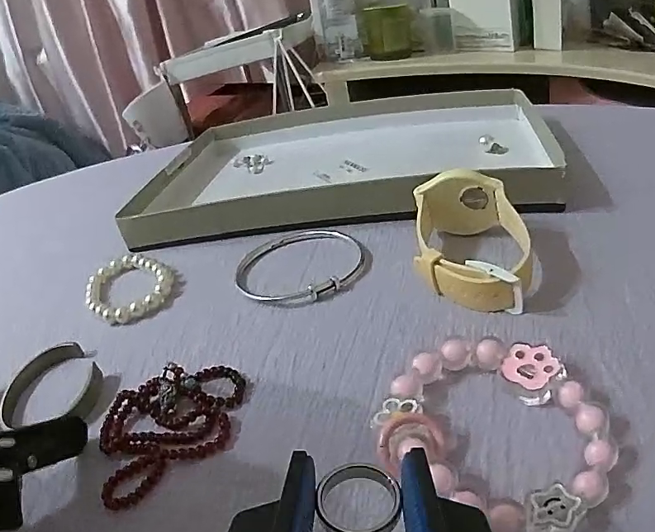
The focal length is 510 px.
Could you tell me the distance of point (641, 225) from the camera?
25.1 centimetres

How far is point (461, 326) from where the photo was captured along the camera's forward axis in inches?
8.37

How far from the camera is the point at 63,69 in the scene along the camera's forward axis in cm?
118.6

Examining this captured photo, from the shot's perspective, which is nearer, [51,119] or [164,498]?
[164,498]

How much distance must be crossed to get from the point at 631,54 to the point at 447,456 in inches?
34.52

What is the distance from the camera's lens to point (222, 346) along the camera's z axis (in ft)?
0.776

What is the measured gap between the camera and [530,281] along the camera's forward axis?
0.711 feet

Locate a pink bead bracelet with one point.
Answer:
(514, 429)

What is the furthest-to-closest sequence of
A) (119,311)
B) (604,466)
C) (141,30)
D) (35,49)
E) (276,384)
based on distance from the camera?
(35,49) → (141,30) → (119,311) → (276,384) → (604,466)

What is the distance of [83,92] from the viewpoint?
3.978ft

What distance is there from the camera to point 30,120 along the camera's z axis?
114.9 cm

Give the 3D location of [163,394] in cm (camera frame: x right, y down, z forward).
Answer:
(-7.1, 5.3, 20.6)

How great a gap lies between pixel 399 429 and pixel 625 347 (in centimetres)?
10.2

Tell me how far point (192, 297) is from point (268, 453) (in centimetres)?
12.7

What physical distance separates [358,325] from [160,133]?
695 mm

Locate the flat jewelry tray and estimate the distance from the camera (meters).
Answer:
(194, 214), 0.324 meters

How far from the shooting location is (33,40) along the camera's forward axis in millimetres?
1166

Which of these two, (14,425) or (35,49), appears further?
(35,49)

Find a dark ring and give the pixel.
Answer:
(358, 507)

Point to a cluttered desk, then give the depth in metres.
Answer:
[525, 49], 0.793 metres

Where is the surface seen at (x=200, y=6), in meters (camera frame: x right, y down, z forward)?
(-0.312, -0.641, 1.104)

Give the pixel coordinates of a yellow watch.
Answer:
[472,252]
